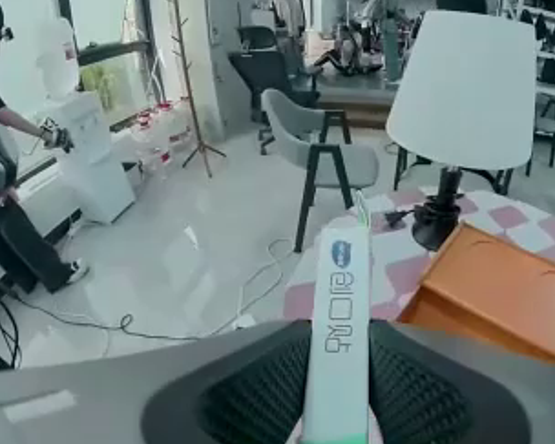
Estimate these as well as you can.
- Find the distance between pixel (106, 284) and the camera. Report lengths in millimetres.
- 1489 mm
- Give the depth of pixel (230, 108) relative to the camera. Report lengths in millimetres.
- 2899 mm
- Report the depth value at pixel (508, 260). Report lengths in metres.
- 0.286 m
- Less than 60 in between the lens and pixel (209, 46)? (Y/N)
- N
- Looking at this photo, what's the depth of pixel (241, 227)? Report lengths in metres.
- 1.706 m
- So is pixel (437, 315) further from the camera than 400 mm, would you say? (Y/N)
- N
